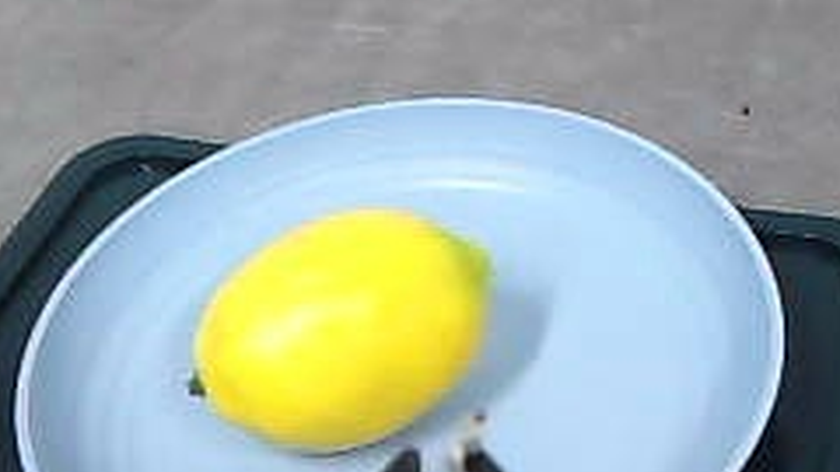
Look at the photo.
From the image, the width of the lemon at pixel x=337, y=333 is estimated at six centimetres.
